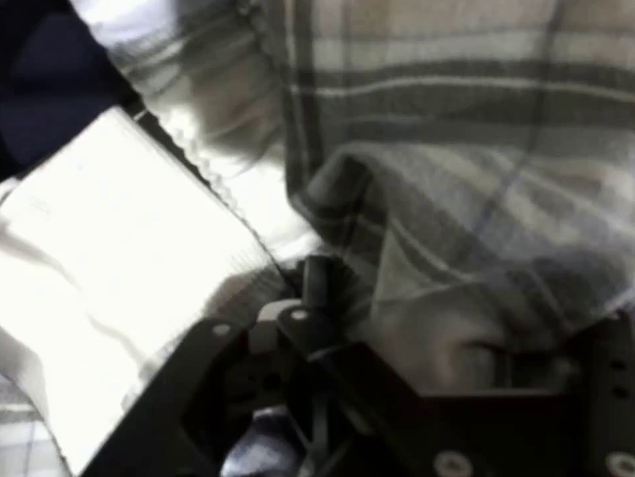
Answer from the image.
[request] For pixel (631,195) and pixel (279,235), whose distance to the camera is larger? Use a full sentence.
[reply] Comparing pixel (279,235) and pixel (631,195), the more distant object is pixel (279,235).
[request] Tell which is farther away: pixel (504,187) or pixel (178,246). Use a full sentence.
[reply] Of the pair pixel (504,187) and pixel (178,246), the one farther out is pixel (178,246).
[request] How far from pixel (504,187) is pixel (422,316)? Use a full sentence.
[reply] The distance separating pixel (422,316) and pixel (504,187) is roughly 3.5 cm.
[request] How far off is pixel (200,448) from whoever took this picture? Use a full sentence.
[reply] The z-distance from the camera to pixel (200,448) is 9.0 cm.
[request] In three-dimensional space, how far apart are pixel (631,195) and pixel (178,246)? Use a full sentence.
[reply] In the real scene, pixel (631,195) and pixel (178,246) are separated by 14.7 cm, point to point.
